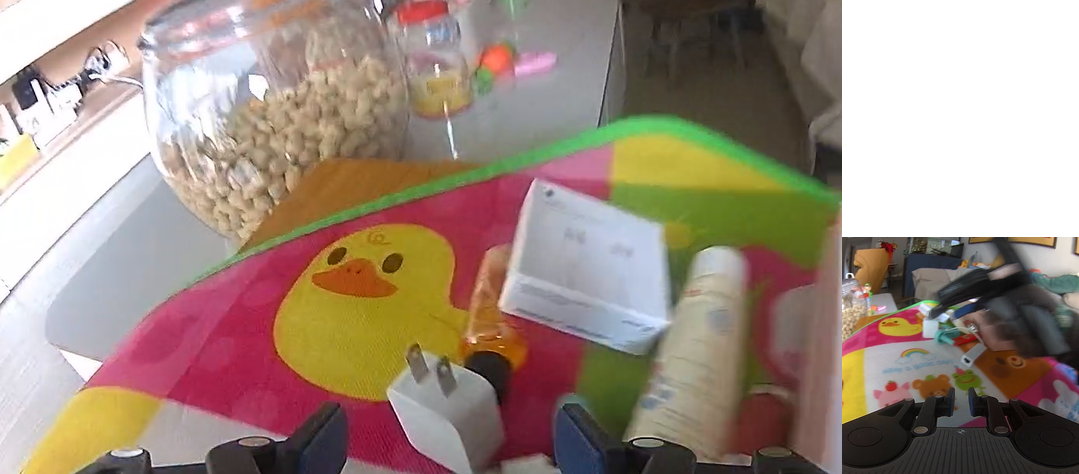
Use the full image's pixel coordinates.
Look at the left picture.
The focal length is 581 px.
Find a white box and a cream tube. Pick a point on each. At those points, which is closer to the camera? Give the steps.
White box: at (586, 271), depth ≈ 23.9 cm
Cream tube: at (691, 352), depth ≈ 21.4 cm
Comparison: 21.4 < 23.9
Closer: cream tube
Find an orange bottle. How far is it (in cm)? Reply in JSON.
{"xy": [493, 313], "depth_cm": 25.3}
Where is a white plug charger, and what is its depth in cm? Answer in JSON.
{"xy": [446, 418], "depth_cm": 18.8}
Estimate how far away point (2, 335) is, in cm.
135.3
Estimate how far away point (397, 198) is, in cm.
36.3
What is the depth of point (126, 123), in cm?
182.1
